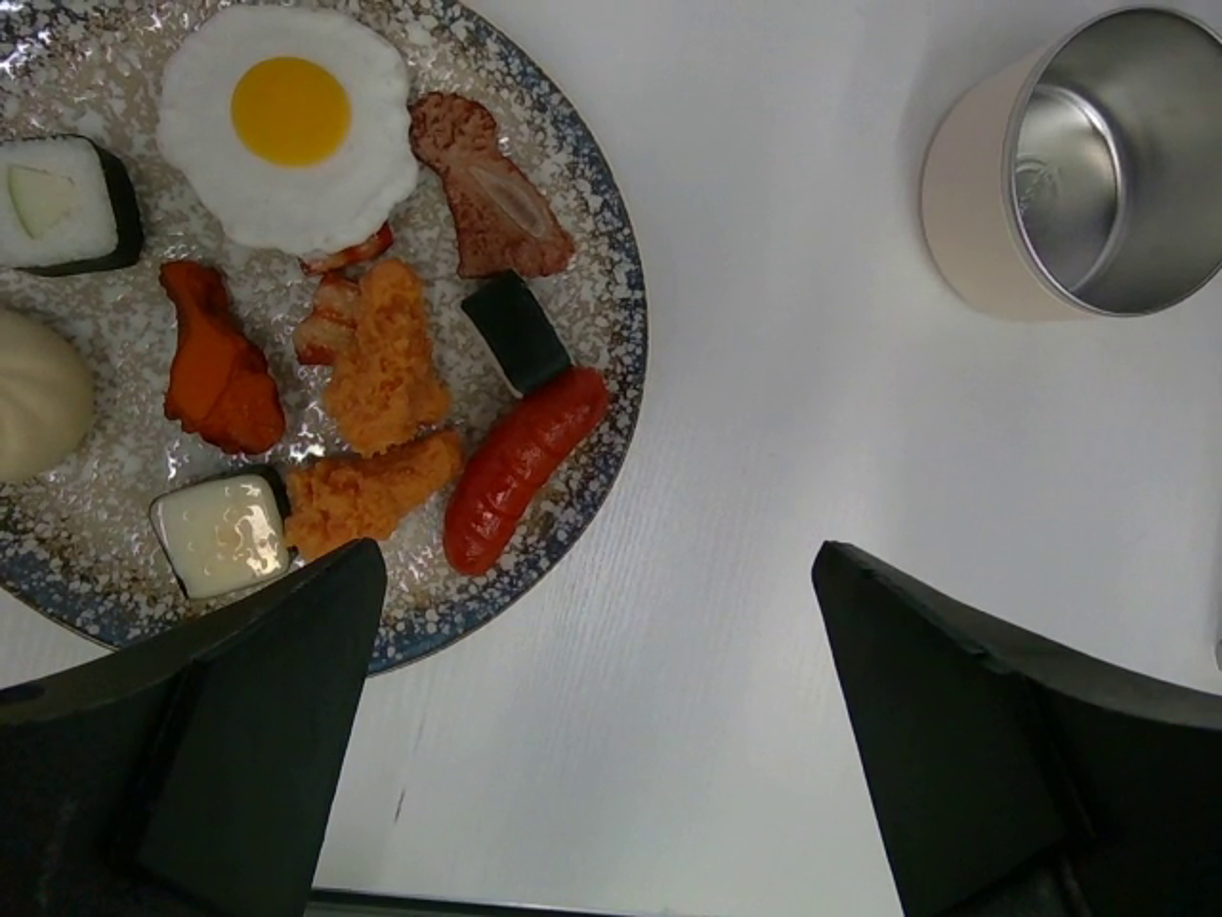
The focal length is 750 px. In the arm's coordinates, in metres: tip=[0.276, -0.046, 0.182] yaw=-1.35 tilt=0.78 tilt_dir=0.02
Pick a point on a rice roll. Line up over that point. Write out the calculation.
Rice roll: at (69, 214)
Going straight down, the gripper lands at: (535, 475)
Offset right in the picture ≈ -0.155 m
Offset up in the picture ≈ 0.089 m
Picture right, in the arm's axes = (cos(yaw), sin(yaw)) = (cos(-1.35), sin(-1.35)) = (0.219, -0.976)
Picture up, in the arm's axes = (-sin(yaw), cos(yaw)) = (0.976, 0.219)
Move = offset right * picture right + offset up * picture up = -0.155 * (0.219, -0.976) + 0.089 * (0.976, 0.219) = (0.053, 0.171) m
Target = tip + move = (0.276, -0.046) + (0.053, 0.171) = (0.329, 0.125) m
Distance to move = sqrt(0.053^2 + 0.171^2) = 0.179 m
Lined up before the move (within 0.02 m)? 0.179 >= 0.02, so no
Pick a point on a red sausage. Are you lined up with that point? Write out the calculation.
Red sausage: at (554, 419)
Going straight down, the gripper lands at: (535, 475)
Offset right in the picture ≈ 0.008 m
Offset up in the picture ≈ 0.022 m
Picture right, in the arm's axes = (cos(yaw), sin(yaw)) = (cos(-1.35), sin(-1.35)) = (0.219, -0.976)
Picture up, in the arm's axes = (-sin(yaw), cos(yaw)) = (0.976, 0.219)
Move = offset right * picture right + offset up * picture up = 0.008 * (0.219, -0.976) + 0.022 * (0.976, 0.219) = (0.023, -0.003) m
Target = tip + move = (0.276, -0.046) + (0.023, -0.003) = (0.299, -0.049) m
Distance to move = sqrt(0.023^2 + (-0.003)^2) = 0.023 m
Lined up (within 0.02 m)? 0.023 >= 0.02, so no
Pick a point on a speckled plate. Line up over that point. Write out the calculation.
Speckled plate: at (83, 65)
Going straight down, the gripper lands at: (535, 475)
Offset right in the picture ≈ -0.157 m
Offset up in the picture ≈ 0.144 m
Picture right, in the arm's axes = (cos(yaw), sin(yaw)) = (cos(-1.35), sin(-1.35)) = (0.219, -0.976)
Picture up, in the arm's axes = (-sin(yaw), cos(yaw)) = (0.976, 0.219)
Move = offset right * picture right + offset up * picture up = -0.157 * (0.219, -0.976) + 0.144 * (0.976, 0.219) = (0.106, 0.185) m
Target = tip + move = (0.276, -0.046) + (0.106, 0.185) = (0.382, 0.139) m
Distance to move = sqrt(0.106^2 + 0.185^2) = 0.213 m
Lined up before the move (within 0.02 m)? 0.213 >= 0.02, so no
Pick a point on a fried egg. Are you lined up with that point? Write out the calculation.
Fried egg: at (287, 123)
Going straight down, the gripper lands at: (535, 475)
Offset right in the picture ≈ -0.087 m
Offset up in the picture ≈ 0.124 m
Picture right, in the arm's axes = (cos(yaw), sin(yaw)) = (cos(-1.35), sin(-1.35)) = (0.219, -0.976)
Picture up, in the arm's axes = (-sin(yaw), cos(yaw)) = (0.976, 0.219)
Move = offset right * picture right + offset up * picture up = -0.087 * (0.219, -0.976) + 0.124 * (0.976, 0.219) = (0.102, 0.112) m
Target = tip + move = (0.276, -0.046) + (0.102, 0.112) = (0.378, 0.066) m
Distance to move = sqrt(0.102^2 + 0.112^2) = 0.151 m
Lined up (within 0.02 m)? 0.151 >= 0.02, so no
